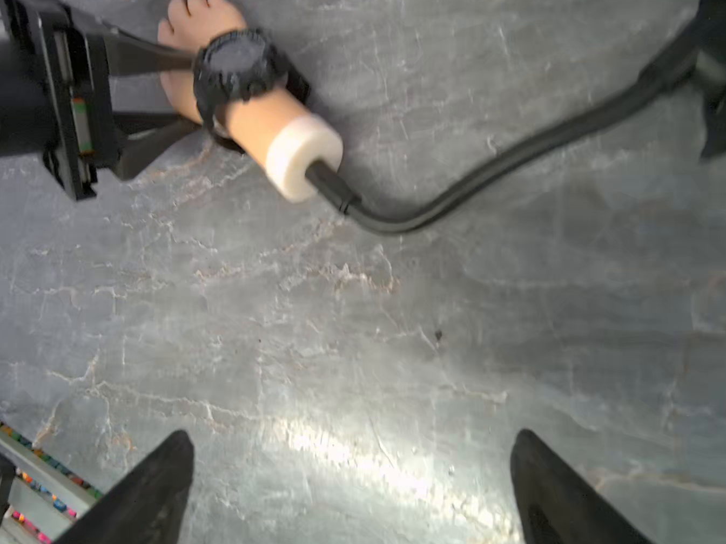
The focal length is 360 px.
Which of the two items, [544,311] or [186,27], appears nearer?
[544,311]

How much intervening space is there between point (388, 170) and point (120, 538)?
20.4 centimetres

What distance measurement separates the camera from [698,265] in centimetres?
17.3

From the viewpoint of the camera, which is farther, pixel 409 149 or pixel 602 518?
pixel 409 149

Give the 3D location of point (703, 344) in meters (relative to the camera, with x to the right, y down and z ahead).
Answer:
(0.151, 0.030, 0.170)

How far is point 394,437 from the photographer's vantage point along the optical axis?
0.212 meters

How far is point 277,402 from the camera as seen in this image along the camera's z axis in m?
0.240

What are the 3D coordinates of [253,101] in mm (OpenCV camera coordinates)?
(-69, -100, 219)

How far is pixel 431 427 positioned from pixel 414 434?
10mm

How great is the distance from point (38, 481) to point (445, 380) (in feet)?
1.209

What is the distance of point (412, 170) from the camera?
0.224 metres

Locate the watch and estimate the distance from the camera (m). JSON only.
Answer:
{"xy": [239, 65], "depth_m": 0.214}

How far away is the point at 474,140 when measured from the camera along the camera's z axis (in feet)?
0.701

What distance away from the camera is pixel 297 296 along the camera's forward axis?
244mm

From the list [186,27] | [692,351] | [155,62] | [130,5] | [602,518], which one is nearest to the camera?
[602,518]

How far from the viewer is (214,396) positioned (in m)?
0.259

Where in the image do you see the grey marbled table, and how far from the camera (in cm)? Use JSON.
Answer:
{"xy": [331, 326], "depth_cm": 23.3}

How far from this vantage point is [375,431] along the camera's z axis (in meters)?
0.216

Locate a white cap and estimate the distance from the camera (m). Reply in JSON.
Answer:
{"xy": [303, 156], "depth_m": 0.212}

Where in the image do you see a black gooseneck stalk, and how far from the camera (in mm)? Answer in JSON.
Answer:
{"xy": [501, 168], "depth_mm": 204}

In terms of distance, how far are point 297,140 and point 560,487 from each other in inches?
7.41
